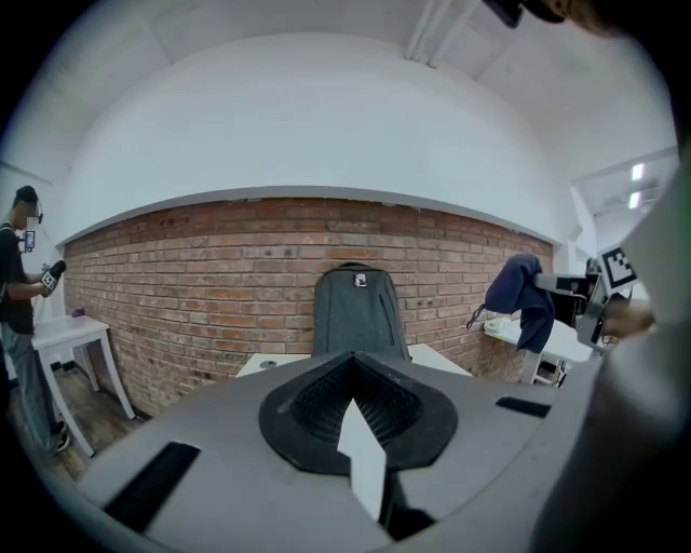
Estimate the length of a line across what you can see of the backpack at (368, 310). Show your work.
Real span ≈ 26.1 cm
Edges: (315, 308), (398, 312)
Span in pixels = √((398 − 315)² + (312 − 308)²) = 83 px
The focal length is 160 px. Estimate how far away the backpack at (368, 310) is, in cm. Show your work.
Depth = focal length × real span / span in pixels = 160 × 26.1 / 83 = 50.3 cm
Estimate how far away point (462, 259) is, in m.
0.767
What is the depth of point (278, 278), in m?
0.636
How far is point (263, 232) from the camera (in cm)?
62.9
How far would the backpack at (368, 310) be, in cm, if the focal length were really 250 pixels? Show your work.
Depth = focal length × real span / span in pixels = 250 × 26.1 / 83 = 78.6 cm
